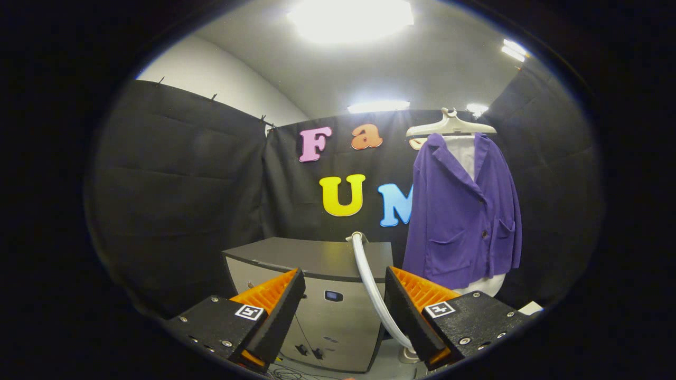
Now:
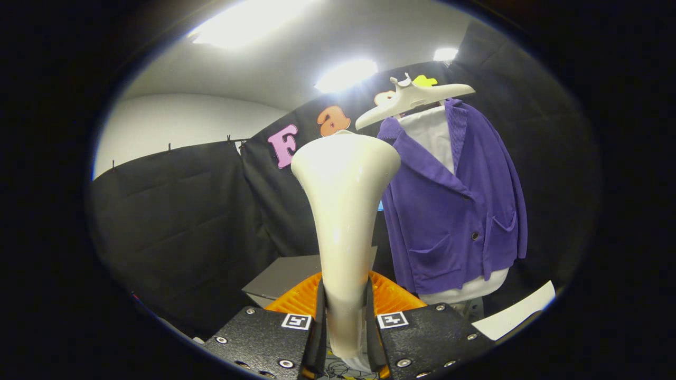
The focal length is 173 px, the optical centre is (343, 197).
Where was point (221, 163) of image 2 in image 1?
[247, 135]
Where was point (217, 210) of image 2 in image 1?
[223, 174]
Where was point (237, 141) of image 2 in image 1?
[268, 124]
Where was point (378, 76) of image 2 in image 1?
[415, 112]
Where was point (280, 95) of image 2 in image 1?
[317, 102]
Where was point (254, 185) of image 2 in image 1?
[268, 168]
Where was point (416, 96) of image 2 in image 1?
[457, 125]
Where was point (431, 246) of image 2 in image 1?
[448, 239]
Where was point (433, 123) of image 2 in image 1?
[464, 145]
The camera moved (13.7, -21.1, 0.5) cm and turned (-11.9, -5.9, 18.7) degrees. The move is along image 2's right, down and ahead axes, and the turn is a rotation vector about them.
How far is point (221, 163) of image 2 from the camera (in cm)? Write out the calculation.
Match in image 1: (247, 135)
Lens distortion: too large to triangulate
Depth ≈ 101.3 cm
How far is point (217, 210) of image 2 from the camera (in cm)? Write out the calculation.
Match in image 1: (223, 174)
Lens distortion: too large to triangulate
Depth ≈ 90.1 cm
